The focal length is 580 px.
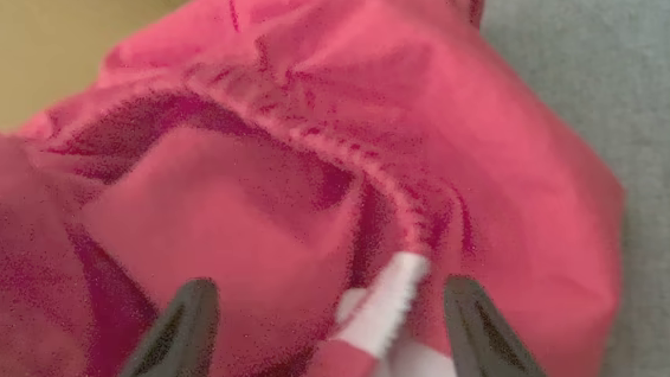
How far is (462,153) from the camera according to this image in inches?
4.63

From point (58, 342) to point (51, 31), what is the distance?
2.152 ft

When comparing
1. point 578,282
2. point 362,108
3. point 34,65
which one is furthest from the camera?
point 34,65

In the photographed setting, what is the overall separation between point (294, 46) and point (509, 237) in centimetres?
6.2

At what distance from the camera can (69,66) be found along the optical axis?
0.699 m

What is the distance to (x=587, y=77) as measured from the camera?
0.166m

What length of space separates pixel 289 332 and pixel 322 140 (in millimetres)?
38

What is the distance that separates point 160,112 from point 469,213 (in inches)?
2.71

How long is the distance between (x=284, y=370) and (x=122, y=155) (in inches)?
2.35

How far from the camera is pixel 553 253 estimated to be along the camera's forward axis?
0.107m

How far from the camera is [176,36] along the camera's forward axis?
0.175 meters

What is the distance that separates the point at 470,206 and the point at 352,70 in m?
0.038

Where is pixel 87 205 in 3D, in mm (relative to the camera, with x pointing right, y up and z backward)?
(-48, -3, -111)

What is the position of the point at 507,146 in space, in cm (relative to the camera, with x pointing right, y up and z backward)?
(3.3, 0.8, -11.3)

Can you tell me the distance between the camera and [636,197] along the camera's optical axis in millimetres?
136

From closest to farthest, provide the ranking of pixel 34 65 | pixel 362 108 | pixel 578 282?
pixel 578 282 < pixel 362 108 < pixel 34 65

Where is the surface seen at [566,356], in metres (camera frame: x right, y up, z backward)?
(0.042, -0.030, -0.102)

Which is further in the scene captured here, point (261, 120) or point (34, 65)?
point (34, 65)

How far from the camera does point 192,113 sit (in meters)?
0.127

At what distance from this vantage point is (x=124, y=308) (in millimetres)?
108

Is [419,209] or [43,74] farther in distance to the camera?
[43,74]

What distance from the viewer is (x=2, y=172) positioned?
3.80 inches

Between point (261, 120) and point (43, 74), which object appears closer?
point (261, 120)
